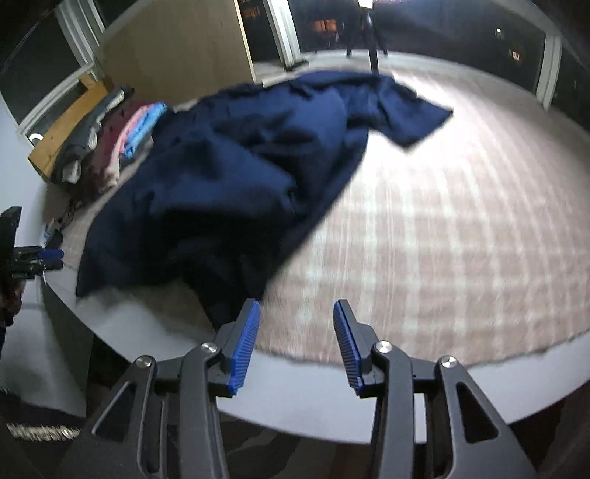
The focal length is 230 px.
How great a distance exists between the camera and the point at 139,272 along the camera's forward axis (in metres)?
0.211

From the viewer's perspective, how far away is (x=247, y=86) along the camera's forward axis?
17.11 inches

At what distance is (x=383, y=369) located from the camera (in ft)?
0.225

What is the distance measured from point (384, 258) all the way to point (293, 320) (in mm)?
96

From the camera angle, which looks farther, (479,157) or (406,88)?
(406,88)

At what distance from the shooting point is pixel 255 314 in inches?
4.34

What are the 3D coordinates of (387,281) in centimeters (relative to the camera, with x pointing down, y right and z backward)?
(3.0, 7.9, -18.0)

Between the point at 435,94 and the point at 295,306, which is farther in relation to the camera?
the point at 435,94

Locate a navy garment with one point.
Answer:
[236,173]

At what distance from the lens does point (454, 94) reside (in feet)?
1.048

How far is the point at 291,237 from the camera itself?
0.212m

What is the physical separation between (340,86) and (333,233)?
1.004 feet

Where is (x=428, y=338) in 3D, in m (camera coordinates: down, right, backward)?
(0.073, 0.107, -0.148)

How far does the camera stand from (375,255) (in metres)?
0.194

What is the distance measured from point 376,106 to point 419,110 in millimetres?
77

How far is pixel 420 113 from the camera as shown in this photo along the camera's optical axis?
0.900 feet

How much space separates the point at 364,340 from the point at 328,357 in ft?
0.312

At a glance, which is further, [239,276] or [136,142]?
[136,142]
